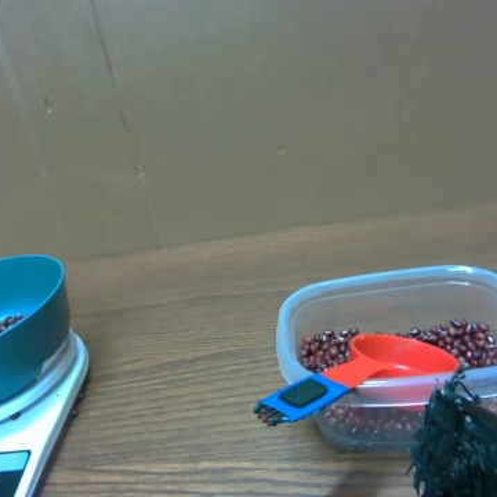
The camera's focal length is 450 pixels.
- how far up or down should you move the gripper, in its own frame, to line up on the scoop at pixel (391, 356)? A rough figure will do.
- down 11 centimetres
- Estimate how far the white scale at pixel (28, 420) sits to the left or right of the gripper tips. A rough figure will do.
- left 14 centimetres
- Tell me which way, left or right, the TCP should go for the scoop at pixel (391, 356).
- right
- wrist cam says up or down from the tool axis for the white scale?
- down
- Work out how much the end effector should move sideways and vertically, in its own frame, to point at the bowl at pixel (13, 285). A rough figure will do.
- left 20 centimetres and down 15 centimetres
